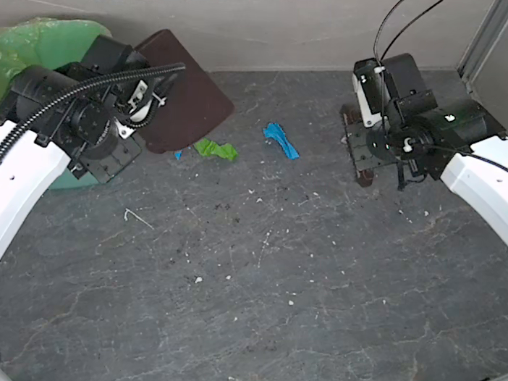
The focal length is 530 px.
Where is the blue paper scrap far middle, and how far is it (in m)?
(274, 130), 1.107 m
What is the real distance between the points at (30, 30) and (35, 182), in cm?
55.0
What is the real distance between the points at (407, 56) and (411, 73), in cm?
2.1
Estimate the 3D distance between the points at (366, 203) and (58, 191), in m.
0.597
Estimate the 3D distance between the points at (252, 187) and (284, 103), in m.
0.240
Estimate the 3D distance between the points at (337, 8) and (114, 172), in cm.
71.2
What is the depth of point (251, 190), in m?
1.032
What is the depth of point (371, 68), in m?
0.626
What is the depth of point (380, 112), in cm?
63.0
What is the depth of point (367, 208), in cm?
100.7
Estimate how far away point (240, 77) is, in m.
1.233
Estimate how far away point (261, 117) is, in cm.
115.1
